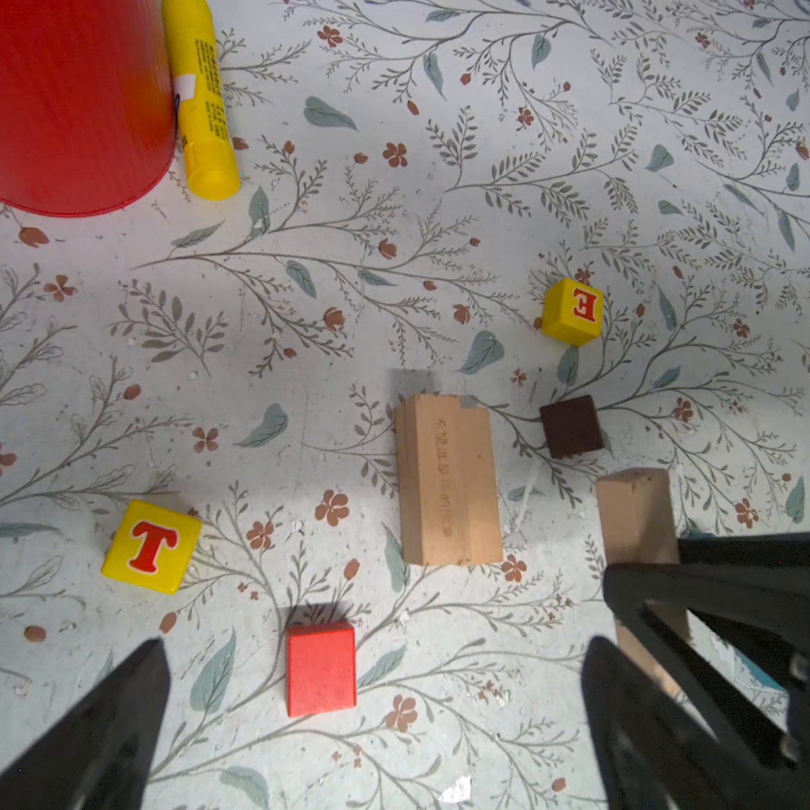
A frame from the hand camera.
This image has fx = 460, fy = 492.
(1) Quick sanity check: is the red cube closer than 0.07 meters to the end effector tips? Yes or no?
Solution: No
